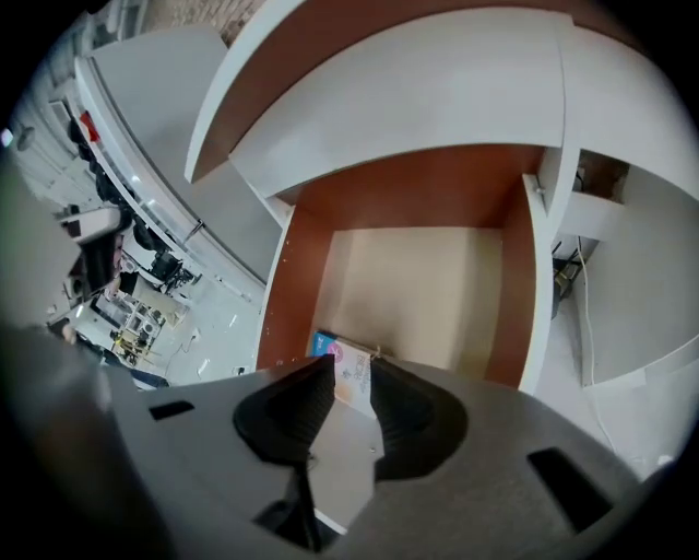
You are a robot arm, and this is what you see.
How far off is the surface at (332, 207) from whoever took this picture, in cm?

Estimated at 23.2 cm.

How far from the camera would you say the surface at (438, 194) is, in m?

It's about 0.151 m away.

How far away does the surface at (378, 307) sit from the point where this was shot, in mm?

Roughly 237 mm from the viewpoint.

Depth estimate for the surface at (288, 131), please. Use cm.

Close to 10.6 cm.

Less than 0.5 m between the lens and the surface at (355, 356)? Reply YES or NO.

YES

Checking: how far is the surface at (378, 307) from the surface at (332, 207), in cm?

About 16.3 cm, straight-line.

